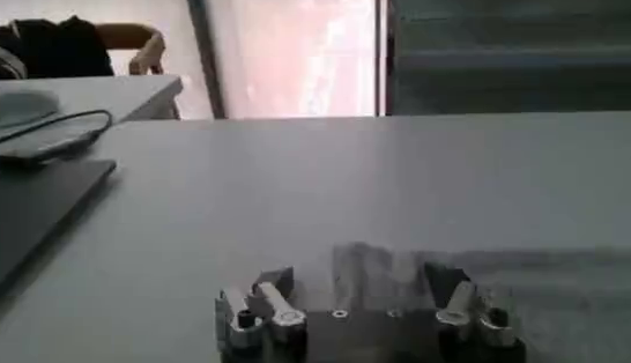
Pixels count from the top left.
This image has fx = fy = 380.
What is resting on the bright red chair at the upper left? The chair at the upper left is not bright red but brown, and a dark item rests on or against it.
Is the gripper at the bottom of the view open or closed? The gripper appears to be open, as its two fingers are spread well apart.
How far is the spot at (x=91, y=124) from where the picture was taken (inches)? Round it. roughly 19 inches
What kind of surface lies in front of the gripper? A smooth, plain grey or whitish tabletop lies in front of the gripper.
